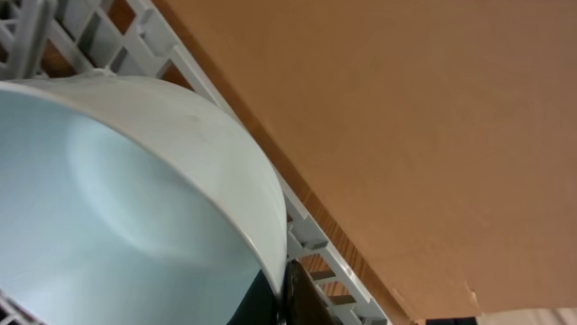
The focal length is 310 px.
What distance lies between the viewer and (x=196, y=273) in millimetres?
146

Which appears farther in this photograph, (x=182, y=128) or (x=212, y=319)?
(x=212, y=319)

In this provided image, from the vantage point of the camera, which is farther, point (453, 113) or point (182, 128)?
point (453, 113)

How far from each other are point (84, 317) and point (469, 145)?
0.353m

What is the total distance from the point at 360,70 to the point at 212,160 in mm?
278

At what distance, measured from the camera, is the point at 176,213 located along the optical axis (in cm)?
14.2

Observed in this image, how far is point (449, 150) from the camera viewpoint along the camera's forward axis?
336 millimetres

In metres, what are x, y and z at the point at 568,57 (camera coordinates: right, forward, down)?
(0.236, 0.262, -0.088)

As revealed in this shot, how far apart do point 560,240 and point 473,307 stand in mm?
159

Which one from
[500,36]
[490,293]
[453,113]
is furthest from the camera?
[490,293]

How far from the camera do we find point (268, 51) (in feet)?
1.142

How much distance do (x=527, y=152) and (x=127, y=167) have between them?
1.176 feet

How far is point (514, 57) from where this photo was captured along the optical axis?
274mm

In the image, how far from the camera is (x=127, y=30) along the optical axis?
222 millimetres

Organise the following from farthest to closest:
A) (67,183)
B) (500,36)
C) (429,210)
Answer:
(429,210) → (500,36) → (67,183)

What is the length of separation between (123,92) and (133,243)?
3.60 inches

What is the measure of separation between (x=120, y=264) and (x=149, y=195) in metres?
0.036

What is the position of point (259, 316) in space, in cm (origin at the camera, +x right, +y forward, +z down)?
(-0.6, 6.0, 3.1)

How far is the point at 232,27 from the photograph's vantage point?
0.349 meters

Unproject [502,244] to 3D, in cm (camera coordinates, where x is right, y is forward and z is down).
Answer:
(25.9, 37.4, 10.0)

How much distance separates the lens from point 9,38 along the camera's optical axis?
0.673ft

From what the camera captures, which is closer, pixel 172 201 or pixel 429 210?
pixel 172 201

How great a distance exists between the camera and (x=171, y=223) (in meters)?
0.144
